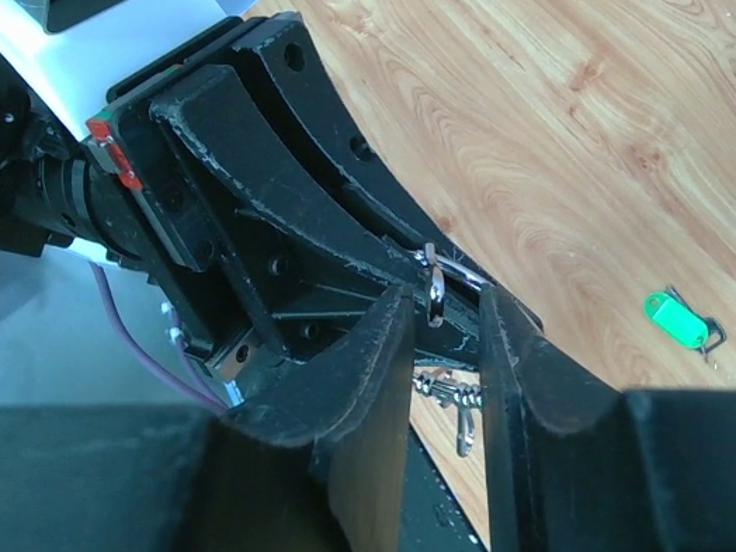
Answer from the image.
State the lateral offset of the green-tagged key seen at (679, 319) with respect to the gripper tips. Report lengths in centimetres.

For the green-tagged key seen at (679, 319): 17.0 cm right.

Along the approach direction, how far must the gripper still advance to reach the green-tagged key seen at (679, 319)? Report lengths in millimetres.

Looks like 140 mm.

